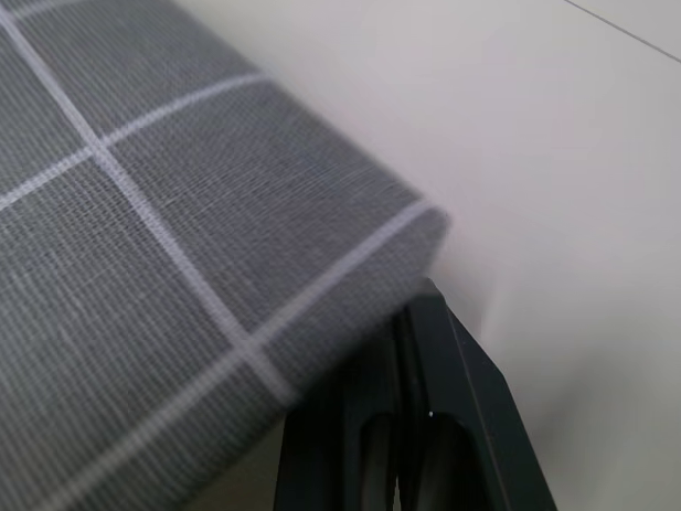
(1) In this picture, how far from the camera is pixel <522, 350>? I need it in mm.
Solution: 99
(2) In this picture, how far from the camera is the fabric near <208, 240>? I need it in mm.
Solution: 63
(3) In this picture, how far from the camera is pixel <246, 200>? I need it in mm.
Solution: 66
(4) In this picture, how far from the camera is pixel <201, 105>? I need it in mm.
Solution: 74
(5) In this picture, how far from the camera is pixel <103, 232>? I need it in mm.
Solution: 64
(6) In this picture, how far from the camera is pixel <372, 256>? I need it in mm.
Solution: 64
